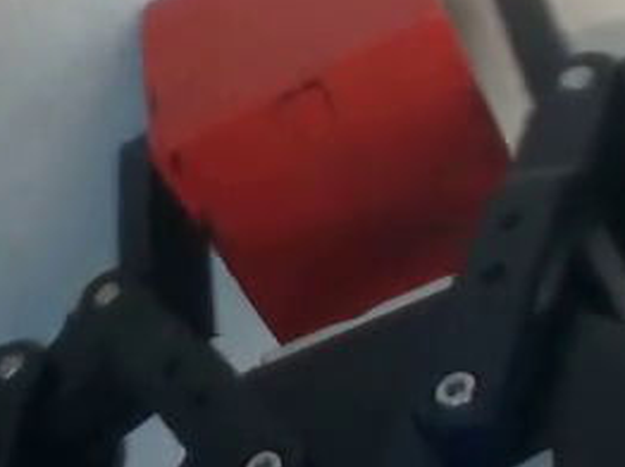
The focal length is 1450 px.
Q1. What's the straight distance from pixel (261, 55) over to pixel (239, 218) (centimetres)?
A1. Approximately 2.5 cm.

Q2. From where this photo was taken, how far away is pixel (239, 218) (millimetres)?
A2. Approximately 228 mm.

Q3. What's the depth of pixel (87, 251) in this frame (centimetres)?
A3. Approximately 29.3 cm.

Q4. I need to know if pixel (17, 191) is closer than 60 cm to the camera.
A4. Yep.

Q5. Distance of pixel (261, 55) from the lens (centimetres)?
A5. Approximately 22.8 cm.

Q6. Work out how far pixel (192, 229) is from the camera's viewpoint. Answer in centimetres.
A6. Approximately 22.8 cm.

